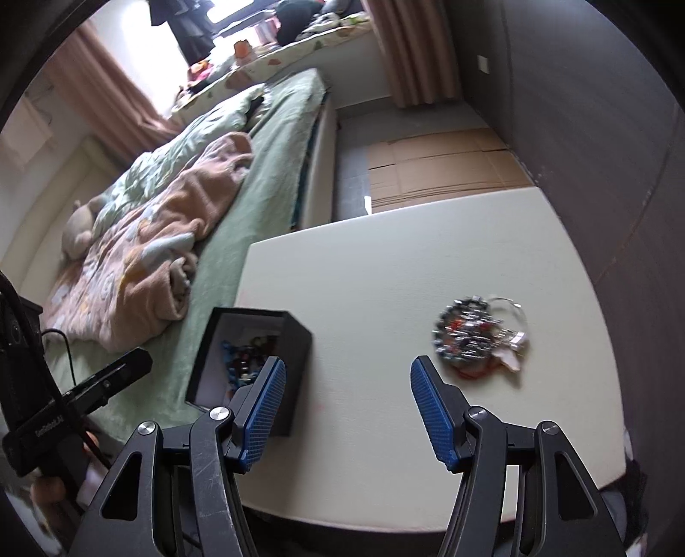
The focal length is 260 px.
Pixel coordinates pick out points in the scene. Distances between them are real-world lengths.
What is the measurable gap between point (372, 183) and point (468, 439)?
112.9cm

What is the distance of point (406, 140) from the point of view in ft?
3.78

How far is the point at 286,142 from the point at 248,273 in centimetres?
45.2

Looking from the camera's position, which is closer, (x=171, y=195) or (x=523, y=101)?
(x=171, y=195)

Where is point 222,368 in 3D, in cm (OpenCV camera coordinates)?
(-14.5, 8.6, 27.7)

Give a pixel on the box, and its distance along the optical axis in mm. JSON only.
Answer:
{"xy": [296, 343], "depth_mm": 252}

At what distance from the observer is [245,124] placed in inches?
28.38

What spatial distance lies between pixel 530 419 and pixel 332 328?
0.718 feet

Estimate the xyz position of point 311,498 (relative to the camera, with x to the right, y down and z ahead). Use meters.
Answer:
(-0.032, 0.192, 0.194)

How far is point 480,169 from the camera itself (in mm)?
907

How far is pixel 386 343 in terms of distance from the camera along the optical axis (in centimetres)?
25.3

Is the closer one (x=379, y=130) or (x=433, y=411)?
(x=433, y=411)

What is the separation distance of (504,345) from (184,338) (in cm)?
42.1

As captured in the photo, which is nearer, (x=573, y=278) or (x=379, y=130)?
(x=573, y=278)

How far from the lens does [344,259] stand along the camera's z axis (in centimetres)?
32.1

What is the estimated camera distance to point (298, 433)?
23.4 centimetres

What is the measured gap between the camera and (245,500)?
206mm

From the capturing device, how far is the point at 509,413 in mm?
179
